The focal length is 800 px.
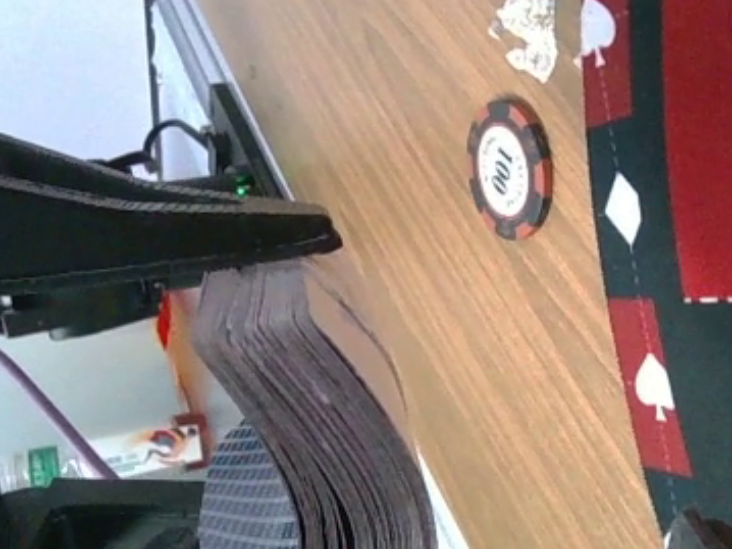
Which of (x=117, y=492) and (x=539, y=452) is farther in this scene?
(x=539, y=452)

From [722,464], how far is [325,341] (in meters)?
0.12

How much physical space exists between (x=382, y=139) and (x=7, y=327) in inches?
8.35

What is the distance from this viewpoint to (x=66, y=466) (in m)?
0.82

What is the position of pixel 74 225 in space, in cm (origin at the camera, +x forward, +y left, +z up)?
(11.4, 4.0, 0.7)

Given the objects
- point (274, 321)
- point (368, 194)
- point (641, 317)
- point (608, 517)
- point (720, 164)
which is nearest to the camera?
point (274, 321)

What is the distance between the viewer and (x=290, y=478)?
0.09 m

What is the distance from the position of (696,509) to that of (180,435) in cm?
74.1

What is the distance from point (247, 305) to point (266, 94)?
1.181ft

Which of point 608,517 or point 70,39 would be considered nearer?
point 608,517

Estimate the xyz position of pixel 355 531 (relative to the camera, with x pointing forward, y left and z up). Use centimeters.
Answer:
(9.2, 0.1, -3.0)

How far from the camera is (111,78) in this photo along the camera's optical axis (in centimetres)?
73.9

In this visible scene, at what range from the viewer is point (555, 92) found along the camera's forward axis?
0.661 feet

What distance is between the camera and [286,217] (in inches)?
5.10

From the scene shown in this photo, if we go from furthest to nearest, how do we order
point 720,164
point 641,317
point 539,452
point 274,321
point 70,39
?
1. point 70,39
2. point 539,452
3. point 641,317
4. point 720,164
5. point 274,321

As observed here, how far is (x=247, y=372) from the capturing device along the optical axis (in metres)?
0.09

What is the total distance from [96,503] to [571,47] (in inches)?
5.84

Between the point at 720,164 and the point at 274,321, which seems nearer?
the point at 274,321

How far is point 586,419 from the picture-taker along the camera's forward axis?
217mm

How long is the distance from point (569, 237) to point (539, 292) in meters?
0.02

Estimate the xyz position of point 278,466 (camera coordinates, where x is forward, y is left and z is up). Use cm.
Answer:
(8.9, 1.0, -2.1)

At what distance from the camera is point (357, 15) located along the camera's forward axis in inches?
12.14

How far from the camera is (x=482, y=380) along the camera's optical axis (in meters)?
0.27
